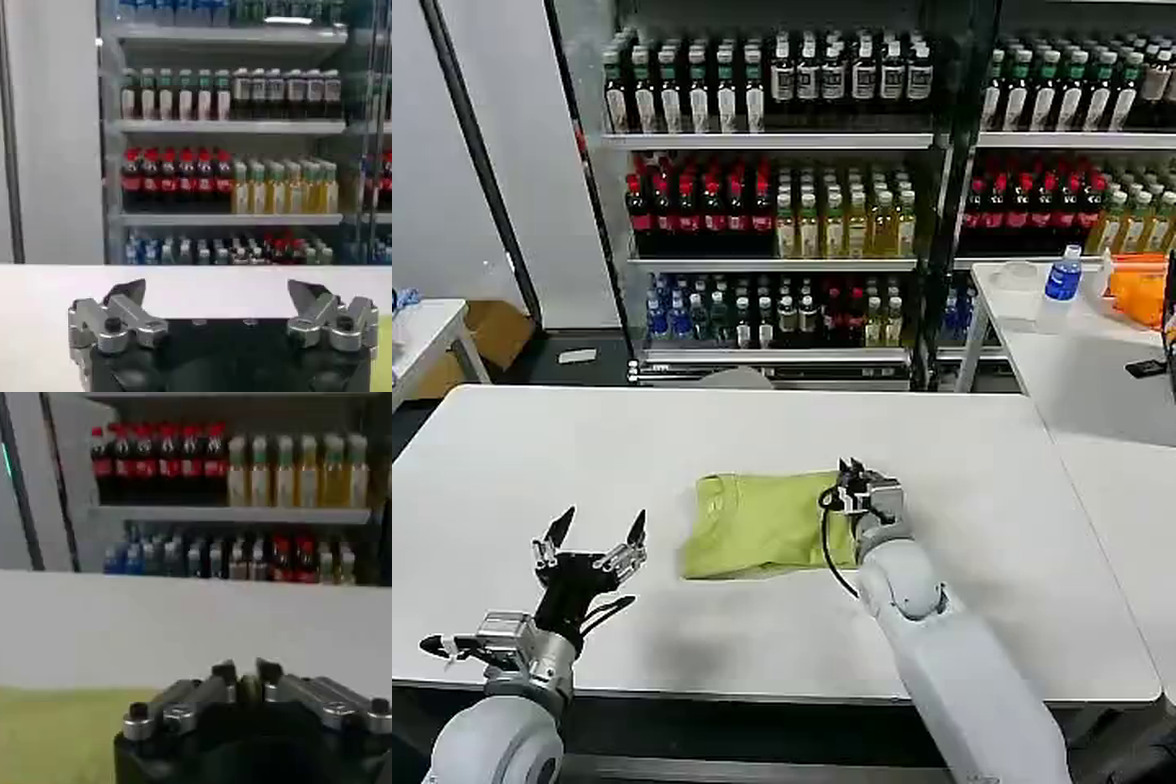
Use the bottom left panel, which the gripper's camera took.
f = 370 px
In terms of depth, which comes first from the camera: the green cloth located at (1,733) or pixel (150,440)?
The green cloth located at (1,733)

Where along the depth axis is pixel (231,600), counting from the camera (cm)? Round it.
About 41 centimetres

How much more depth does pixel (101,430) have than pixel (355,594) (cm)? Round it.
About 78 centimetres

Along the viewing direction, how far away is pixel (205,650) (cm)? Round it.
About 32 centimetres

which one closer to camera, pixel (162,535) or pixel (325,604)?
Pixel (325,604)

